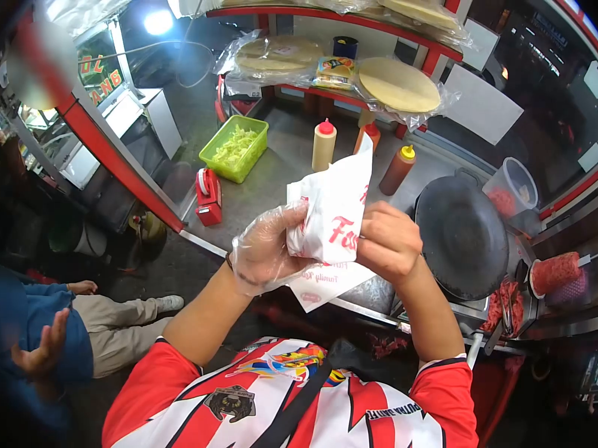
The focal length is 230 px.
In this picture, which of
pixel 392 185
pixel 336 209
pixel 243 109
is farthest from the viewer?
pixel 243 109

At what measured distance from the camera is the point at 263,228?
26.1 centimetres

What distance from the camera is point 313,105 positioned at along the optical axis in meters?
0.799

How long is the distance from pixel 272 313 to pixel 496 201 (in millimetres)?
1107

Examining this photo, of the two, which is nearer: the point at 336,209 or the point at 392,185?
the point at 336,209

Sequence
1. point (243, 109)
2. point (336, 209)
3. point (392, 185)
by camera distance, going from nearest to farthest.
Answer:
1. point (336, 209)
2. point (392, 185)
3. point (243, 109)

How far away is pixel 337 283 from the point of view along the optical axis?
1.931 ft

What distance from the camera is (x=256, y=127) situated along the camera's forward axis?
728mm

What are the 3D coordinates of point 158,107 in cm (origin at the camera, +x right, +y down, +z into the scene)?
(-107.8, -89.9, 135.3)

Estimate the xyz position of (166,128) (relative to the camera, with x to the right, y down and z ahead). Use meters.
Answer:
(-1.090, -0.790, 1.542)

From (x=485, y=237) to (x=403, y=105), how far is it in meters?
0.417

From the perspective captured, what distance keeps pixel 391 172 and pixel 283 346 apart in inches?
21.65

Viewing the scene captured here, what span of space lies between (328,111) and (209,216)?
0.588m

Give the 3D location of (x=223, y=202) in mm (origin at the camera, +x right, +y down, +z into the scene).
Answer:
(-237, -67, 698)

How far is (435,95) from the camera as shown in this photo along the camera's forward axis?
1.444ft

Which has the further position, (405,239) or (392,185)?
(392,185)

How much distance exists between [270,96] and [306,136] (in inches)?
10.46

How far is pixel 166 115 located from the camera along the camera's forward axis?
147.7 cm

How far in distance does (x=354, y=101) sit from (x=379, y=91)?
78 mm

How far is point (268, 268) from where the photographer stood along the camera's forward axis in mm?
281

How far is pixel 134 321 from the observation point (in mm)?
1068

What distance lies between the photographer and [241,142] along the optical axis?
725mm
